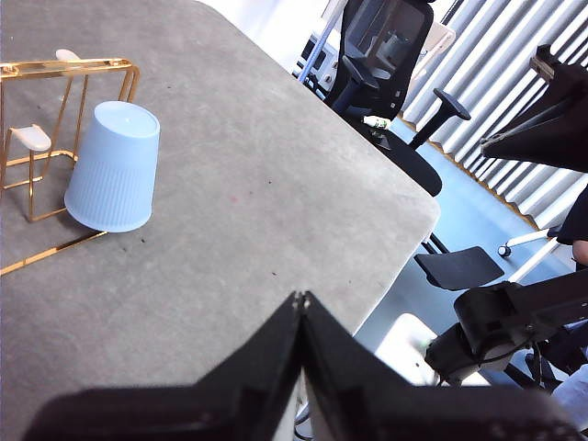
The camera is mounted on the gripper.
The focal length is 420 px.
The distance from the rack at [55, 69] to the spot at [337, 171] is 525 mm.
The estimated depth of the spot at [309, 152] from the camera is 792 mm.
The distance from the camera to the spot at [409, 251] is 728 mm.
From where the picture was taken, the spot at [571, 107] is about 313 mm away.
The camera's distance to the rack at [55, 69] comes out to 350 mm.
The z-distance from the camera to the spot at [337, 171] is 795 mm.
